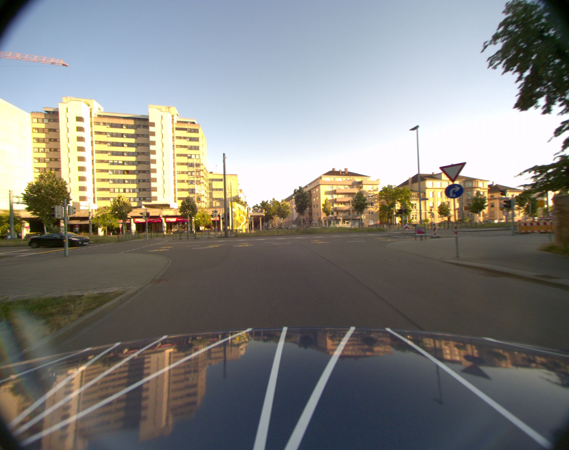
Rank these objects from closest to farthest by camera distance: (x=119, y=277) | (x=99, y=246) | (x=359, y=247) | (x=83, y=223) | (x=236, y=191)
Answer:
(x=119, y=277)
(x=359, y=247)
(x=99, y=246)
(x=83, y=223)
(x=236, y=191)

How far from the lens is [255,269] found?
7542 mm

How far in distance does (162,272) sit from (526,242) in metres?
20.0

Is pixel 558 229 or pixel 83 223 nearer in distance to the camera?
pixel 558 229

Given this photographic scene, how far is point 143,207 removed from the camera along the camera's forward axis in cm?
5599

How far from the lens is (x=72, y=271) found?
26.1 ft

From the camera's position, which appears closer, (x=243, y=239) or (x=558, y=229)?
(x=558, y=229)

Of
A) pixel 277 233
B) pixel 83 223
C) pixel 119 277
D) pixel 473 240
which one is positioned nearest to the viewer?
pixel 119 277

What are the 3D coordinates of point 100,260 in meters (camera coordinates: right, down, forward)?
(-9.98, 1.78, 10.78)

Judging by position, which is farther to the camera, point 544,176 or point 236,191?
point 236,191

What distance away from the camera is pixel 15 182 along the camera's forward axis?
50.9 m

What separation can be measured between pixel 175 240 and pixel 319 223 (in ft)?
164

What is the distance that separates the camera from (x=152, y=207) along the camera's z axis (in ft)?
195

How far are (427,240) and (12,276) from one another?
23.9 meters

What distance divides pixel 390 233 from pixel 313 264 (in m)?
19.2

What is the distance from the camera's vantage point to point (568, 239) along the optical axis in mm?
6492

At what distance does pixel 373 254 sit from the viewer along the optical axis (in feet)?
33.2

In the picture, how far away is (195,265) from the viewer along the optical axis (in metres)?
8.90

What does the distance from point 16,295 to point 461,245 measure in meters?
18.7

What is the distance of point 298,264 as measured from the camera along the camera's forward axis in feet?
26.7

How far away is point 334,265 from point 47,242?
24233 millimetres

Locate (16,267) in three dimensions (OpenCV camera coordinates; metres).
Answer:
(-12.24, 1.85, 9.08)

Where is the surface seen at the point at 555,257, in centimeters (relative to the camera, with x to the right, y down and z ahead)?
(999, 110, 738)
